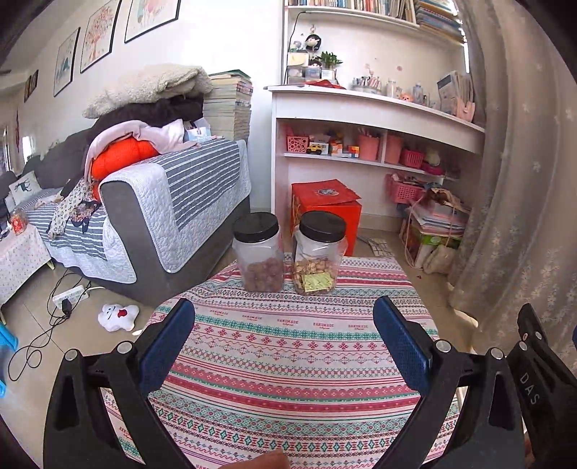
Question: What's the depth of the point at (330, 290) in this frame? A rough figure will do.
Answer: 49cm

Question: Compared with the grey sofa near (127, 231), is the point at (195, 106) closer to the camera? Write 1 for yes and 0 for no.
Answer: 0

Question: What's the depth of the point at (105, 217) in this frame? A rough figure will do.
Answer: 53cm

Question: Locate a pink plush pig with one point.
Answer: can't see any pink plush pig

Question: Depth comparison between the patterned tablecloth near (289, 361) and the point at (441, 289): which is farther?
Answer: the point at (441, 289)

